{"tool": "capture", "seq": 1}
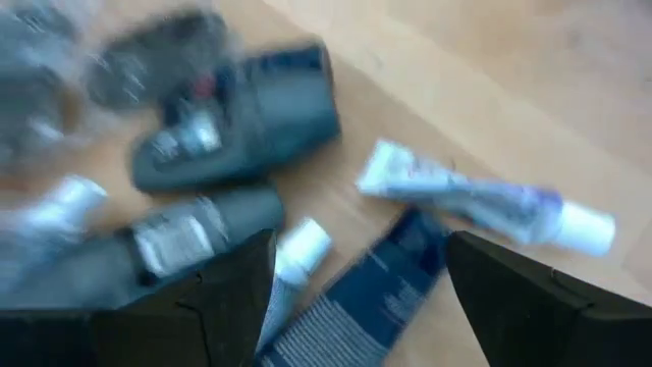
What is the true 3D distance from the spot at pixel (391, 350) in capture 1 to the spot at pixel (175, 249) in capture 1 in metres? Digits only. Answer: 0.086
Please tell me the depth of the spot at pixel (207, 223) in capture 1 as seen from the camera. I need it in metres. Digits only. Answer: 0.126
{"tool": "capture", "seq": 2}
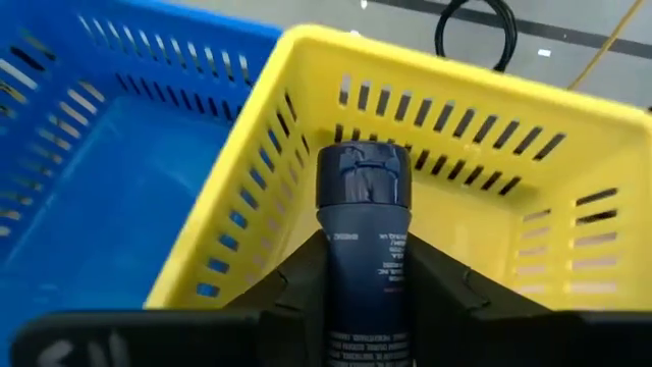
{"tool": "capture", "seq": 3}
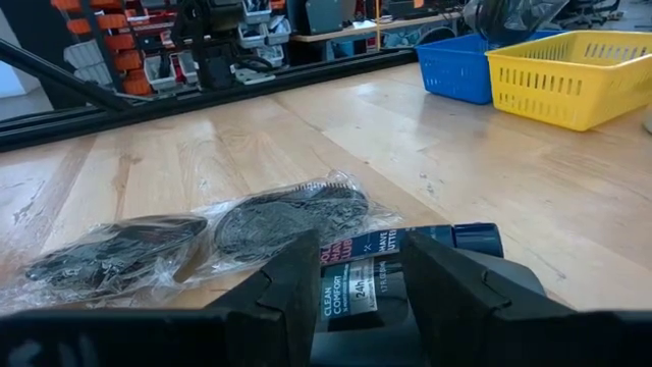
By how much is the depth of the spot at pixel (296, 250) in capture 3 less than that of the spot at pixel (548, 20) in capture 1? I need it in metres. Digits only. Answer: 0.093
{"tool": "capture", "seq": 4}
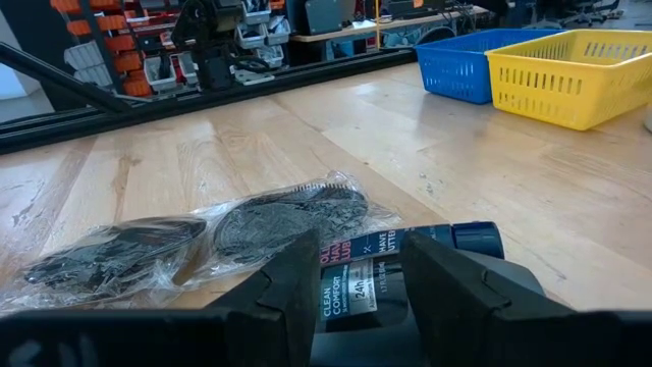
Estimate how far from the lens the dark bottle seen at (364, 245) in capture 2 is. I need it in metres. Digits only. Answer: 0.088
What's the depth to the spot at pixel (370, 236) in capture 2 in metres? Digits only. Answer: 0.089
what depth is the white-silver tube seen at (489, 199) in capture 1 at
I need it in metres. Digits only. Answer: 0.128
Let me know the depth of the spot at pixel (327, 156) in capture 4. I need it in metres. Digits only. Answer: 0.293
